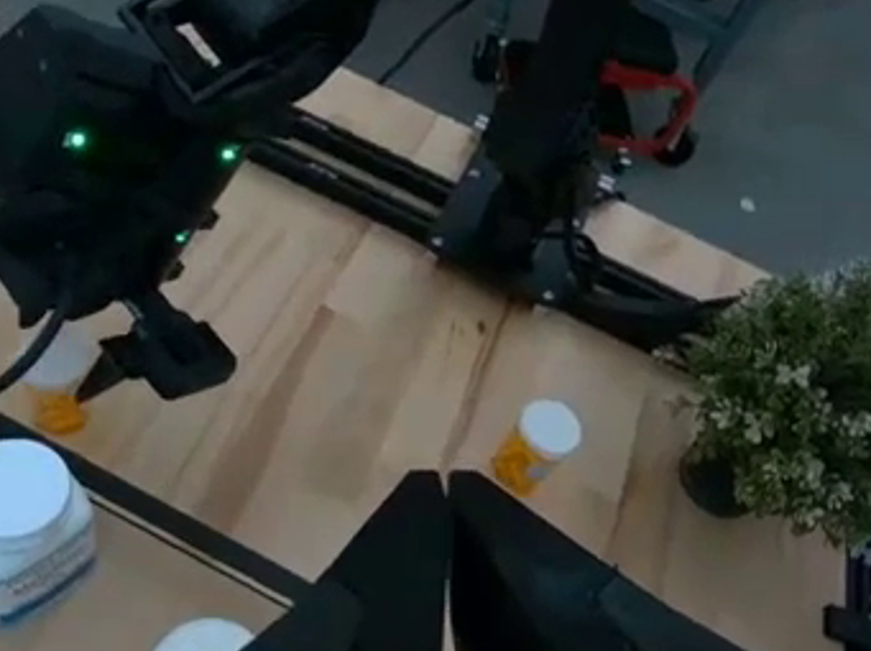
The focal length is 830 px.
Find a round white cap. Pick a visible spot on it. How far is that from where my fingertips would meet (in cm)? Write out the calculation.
Where the fingertips would meet: pixel (455, 516), depth ≈ 11.0 cm
Round white cap: pixel (11, 481), depth ≈ 29.6 cm
Ahead = object depth − fingertip depth = 29.6 − 11.0 = 18.6 cm
Right of the fingertips ≈ -14.2 cm
Down from the fingertips ≈ 2.0 cm
Distance = √(ahead² + right² + down²) = √(18.6² + (-14.2)² + 2.0²) = 23.5 cm
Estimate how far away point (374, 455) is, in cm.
61.0
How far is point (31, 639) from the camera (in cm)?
34.1
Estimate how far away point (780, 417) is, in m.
0.519
